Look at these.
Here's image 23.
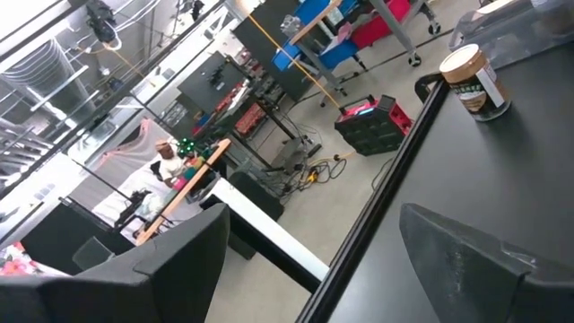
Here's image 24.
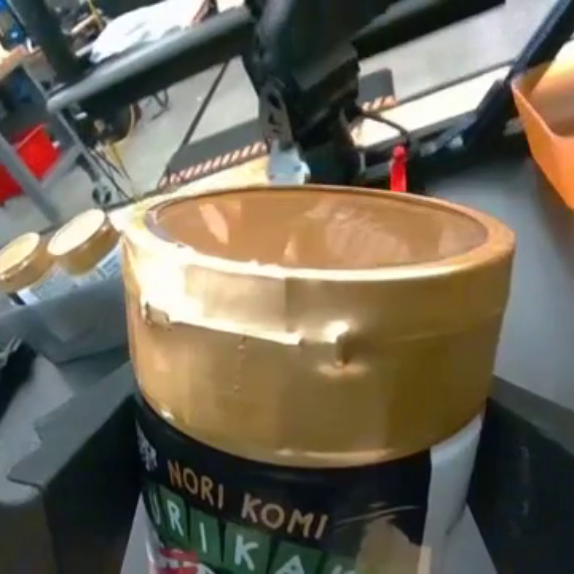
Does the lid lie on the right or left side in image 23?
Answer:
right
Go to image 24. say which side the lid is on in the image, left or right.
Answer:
left
